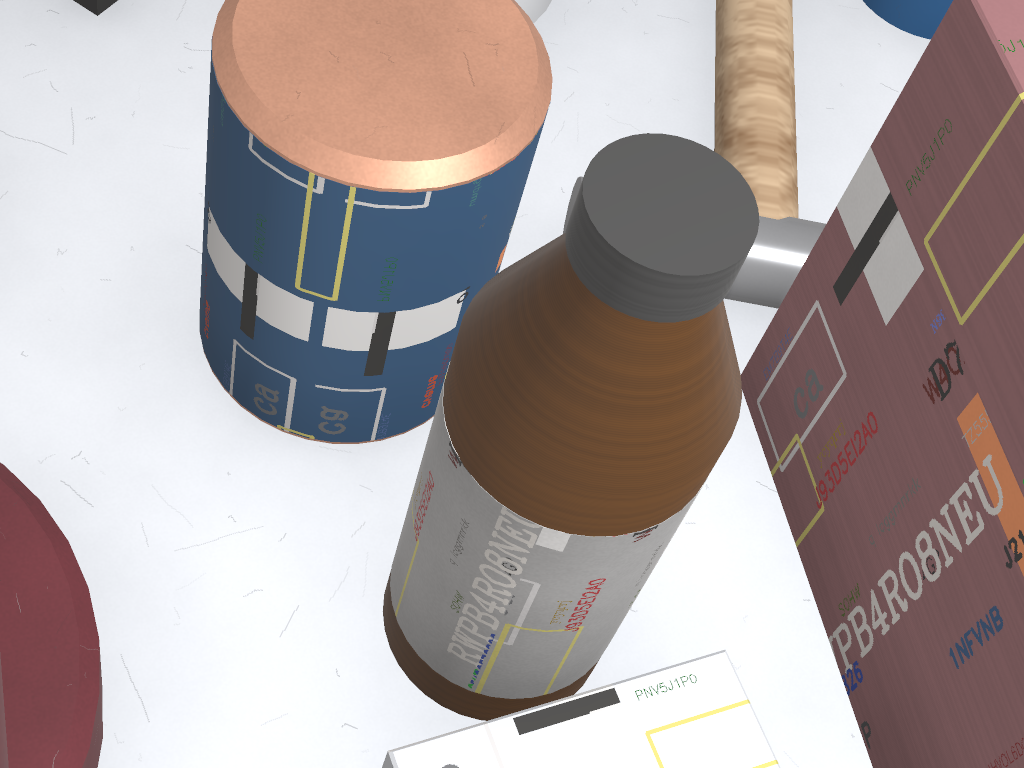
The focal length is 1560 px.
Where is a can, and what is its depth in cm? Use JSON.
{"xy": [359, 199], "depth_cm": 32.1}
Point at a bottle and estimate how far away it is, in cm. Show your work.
Location: (573, 432)
Edge pixels: (442, 388), (712, 467)
Size in the image = sqrt((712 - 442)^2 + (467 - 388)^2) = 281 px
Actual size: about 5.3 cm
Distance from the camera = focal length * actual size / size in the image = 1560 * 5.3 / 281 = 29.4 cm
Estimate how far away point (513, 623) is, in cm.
32.8
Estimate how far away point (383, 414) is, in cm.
39.3
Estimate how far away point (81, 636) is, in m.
0.329
